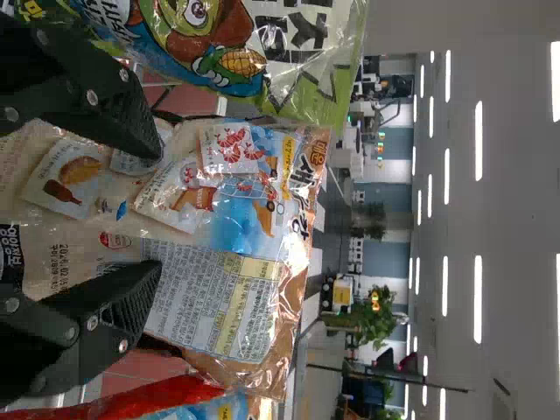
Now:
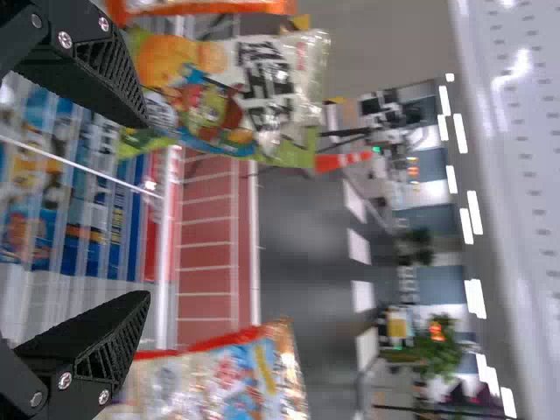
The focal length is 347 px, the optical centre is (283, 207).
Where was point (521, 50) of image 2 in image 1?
out of view
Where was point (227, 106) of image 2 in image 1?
[224, 5]
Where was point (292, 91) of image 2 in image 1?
[327, 3]
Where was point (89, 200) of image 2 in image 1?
out of view
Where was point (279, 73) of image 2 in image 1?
out of view
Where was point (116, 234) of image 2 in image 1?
hidden
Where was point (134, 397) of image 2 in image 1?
out of view
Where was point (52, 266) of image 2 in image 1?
out of view
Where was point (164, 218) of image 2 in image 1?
hidden
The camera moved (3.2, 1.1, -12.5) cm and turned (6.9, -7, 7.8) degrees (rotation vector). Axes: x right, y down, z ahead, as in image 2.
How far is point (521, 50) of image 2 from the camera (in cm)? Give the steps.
In image 1: out of view, so can't triangulate
Depth by eye ≈ 30.7 cm
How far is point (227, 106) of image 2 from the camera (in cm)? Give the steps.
In image 1: (224, 5)
Lens distortion: small
Corrected for the turn = (224, 5) rotated by (-6.9, 7, -7.8) degrees = (247, 66)
Disparity in y = 66 - 106 = -40 px
Pixels from centre = 66 - 207 = -141 px
Depth = (focal length * move down - pixels from centre * move ahead) / disparity = (347 * 1.1 - (-141) * (-12.5)) / (-40) = (381.7 - 1762.5) / (-40) = -1380.8 / (-40) = 34.5 cm
